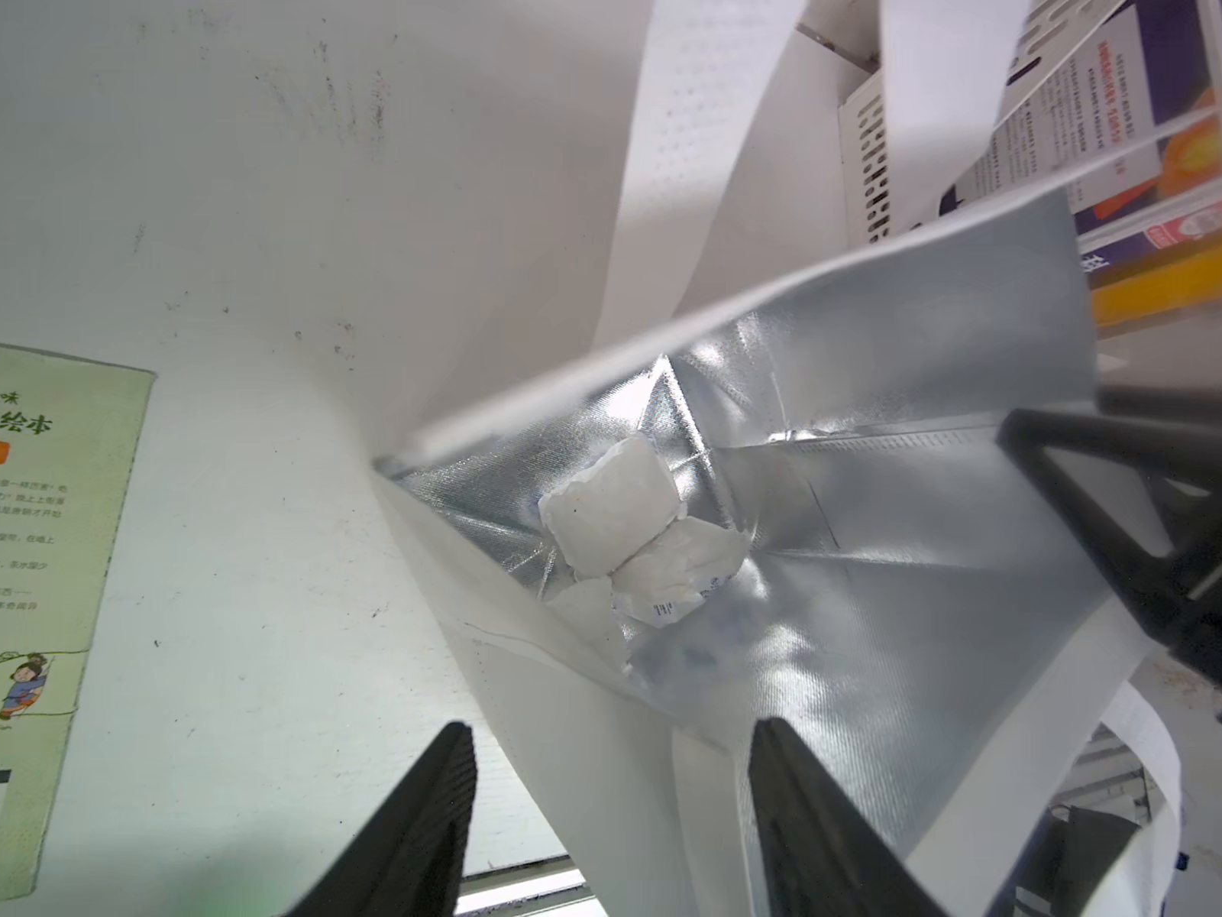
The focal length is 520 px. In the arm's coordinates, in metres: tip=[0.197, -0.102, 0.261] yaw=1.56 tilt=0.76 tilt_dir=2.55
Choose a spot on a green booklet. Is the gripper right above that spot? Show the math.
Green booklet: at (13, 425)
Spot straight below the gripper: (432, 596)
Gap right in the picture ≈ -0.195 m
Gap up in the picture ≈ 0.084 m
Picture right, in the arm's axes = (cos(yaw), sin(yaw)) = (cos(1.56), sin(1.56)) = (0.011, 1.000)
Picture up, in the arm's axes = (-sin(yaw), cos(yaw)) = (-1.000, 0.011)
Move = gap right × picture right + gap up × picture up = -0.195 × (0.011, 1.000) + 0.084 × (-1.000, 0.011) = (-0.086, -0.194) m
Target = tip + move = (0.197, -0.102) + (-0.086, -0.194) = (0.111, -0.296) m
Length of the move = √((-0.086)² + (-0.194)²) = 0.212 m
Lined up (within 0.02 m)? 0.212 ≥ 0.02, so no
